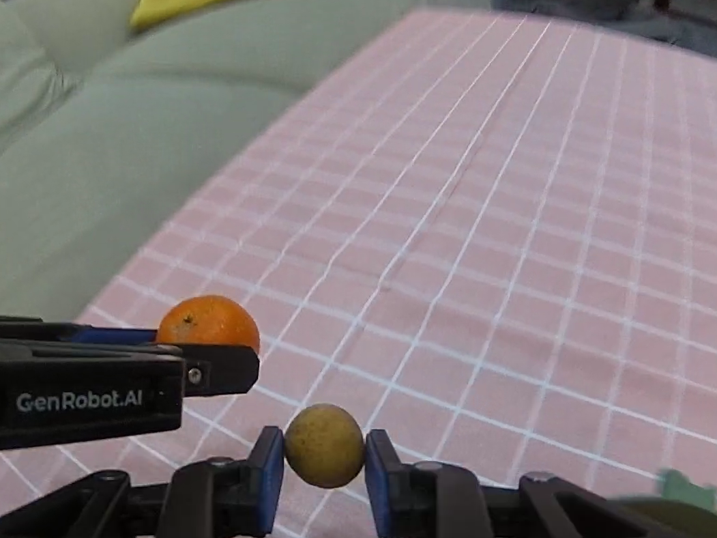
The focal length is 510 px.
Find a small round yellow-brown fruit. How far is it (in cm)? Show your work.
Position in the image: (324, 440)
Endpoints: (324, 403), (324, 487)
Size in the image = 487 - 403 = 84 px
Actual size ≈ 2.5 cm
Distance = focal length * actual size / size in the image = 510 * 2.5 / 84 = 15.2 cm
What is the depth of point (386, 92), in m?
0.605
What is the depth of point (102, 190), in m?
0.569
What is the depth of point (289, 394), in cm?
34.1
